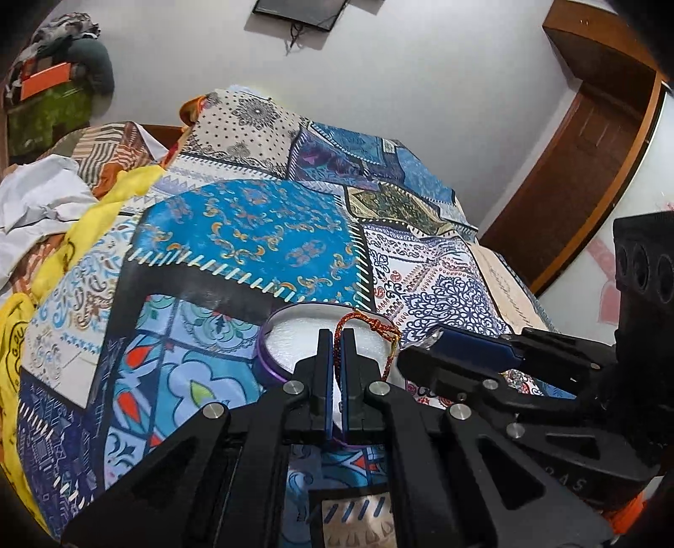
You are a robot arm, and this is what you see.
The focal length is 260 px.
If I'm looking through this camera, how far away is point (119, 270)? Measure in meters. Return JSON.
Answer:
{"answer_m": 0.148}
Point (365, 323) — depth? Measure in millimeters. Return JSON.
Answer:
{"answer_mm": 169}
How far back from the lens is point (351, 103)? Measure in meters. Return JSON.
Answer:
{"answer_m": 1.216}
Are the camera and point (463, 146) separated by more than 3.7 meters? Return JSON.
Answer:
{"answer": false}
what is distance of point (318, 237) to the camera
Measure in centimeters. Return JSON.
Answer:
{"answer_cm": 26.7}
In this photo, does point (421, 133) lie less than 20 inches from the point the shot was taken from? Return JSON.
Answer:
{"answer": false}
